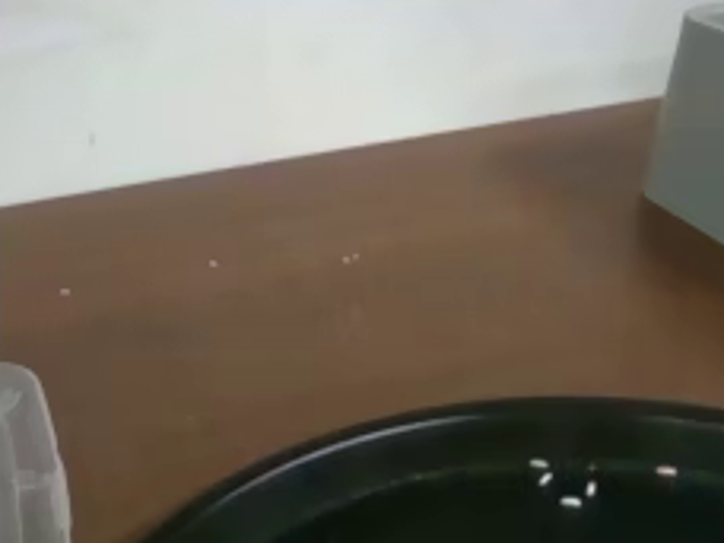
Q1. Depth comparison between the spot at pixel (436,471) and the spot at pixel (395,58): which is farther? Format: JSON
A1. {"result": "spot at pixel (395,58)"}

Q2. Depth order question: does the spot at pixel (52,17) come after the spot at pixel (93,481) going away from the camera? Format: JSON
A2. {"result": true}

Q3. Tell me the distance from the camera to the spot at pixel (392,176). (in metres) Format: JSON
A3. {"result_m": 0.652}

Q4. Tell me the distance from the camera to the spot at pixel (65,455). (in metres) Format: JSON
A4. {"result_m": 0.397}

